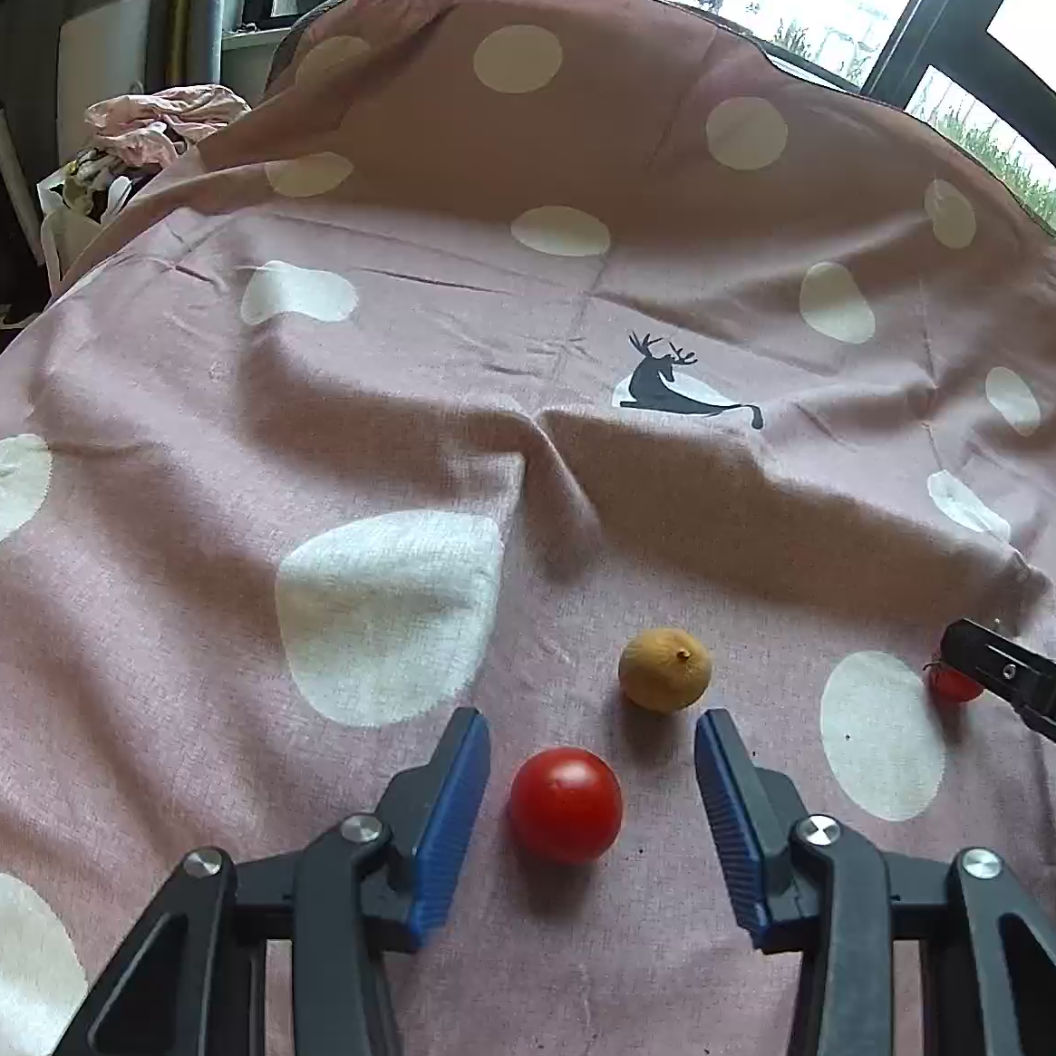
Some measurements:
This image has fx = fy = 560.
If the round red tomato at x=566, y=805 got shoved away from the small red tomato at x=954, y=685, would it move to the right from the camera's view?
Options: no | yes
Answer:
no
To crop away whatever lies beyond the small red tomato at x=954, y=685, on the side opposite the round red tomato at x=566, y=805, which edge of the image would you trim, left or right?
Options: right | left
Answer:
right
